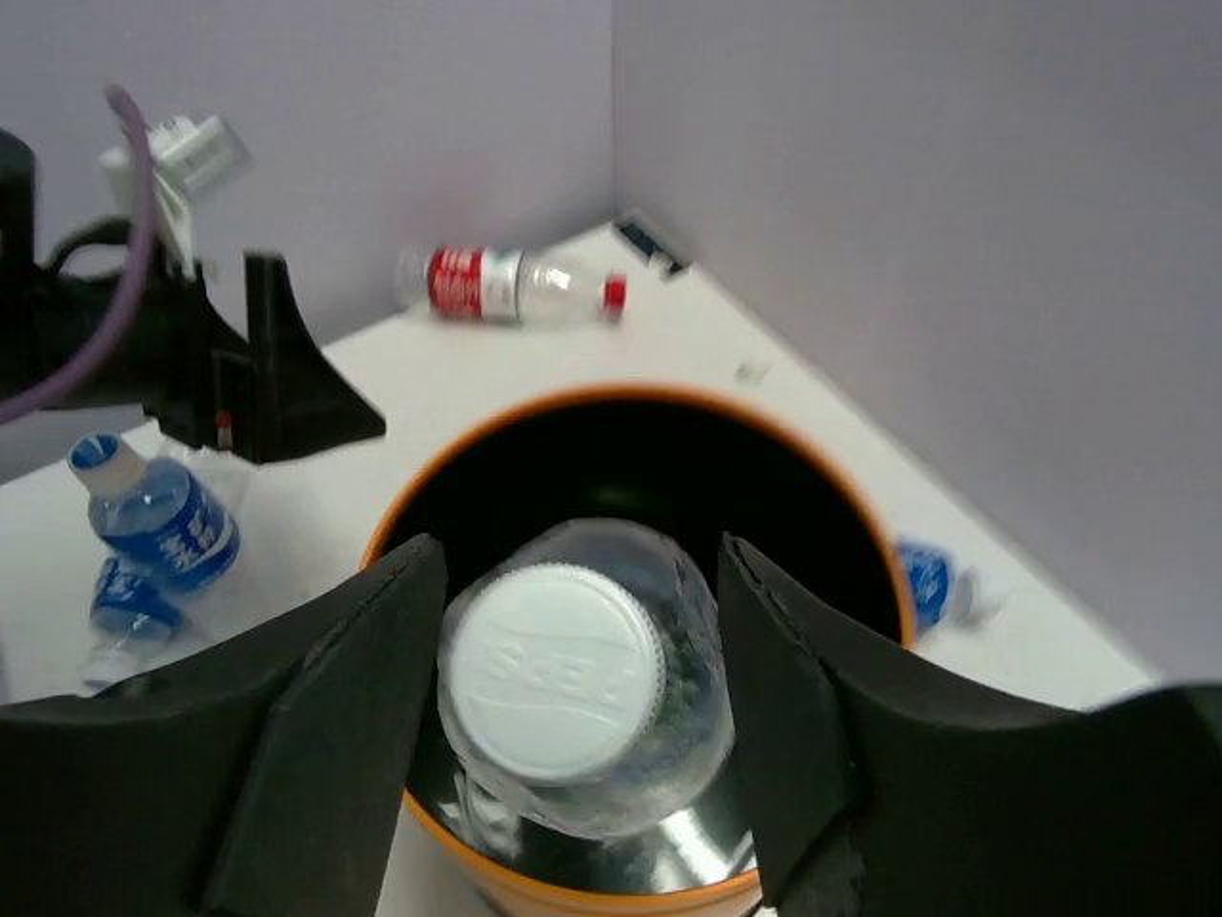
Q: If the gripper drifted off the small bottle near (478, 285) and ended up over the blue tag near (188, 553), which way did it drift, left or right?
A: left
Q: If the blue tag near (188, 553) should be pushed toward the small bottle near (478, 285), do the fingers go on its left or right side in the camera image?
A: left
